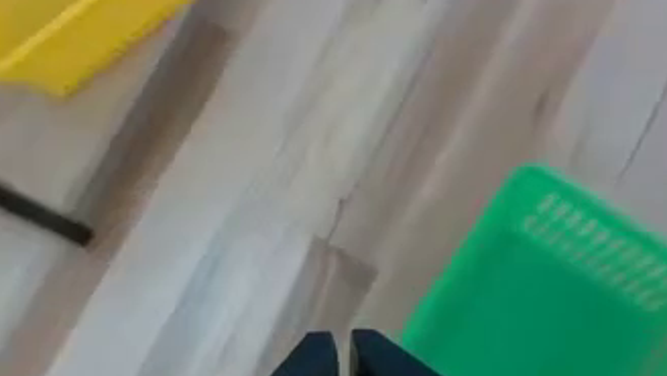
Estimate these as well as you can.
nearer item, the spot at <505, 120> vs the spot at <564, 218> ... the spot at <564, 218>
nearer item, the spot at <230, 25> vs the spot at <527, 352> ... the spot at <527, 352>
distance between the spot at <505, 120> and the spot at <236, 291> ... 6.8 in
